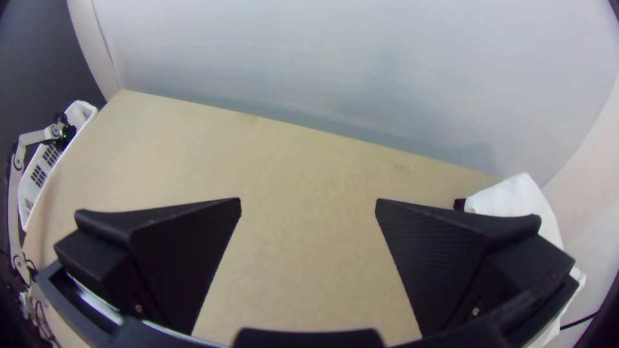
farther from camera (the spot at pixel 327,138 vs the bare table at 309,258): spot at pixel 327,138
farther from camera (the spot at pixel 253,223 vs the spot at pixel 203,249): spot at pixel 253,223
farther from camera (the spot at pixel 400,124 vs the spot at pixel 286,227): spot at pixel 400,124
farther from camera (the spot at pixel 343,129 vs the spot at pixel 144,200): spot at pixel 343,129
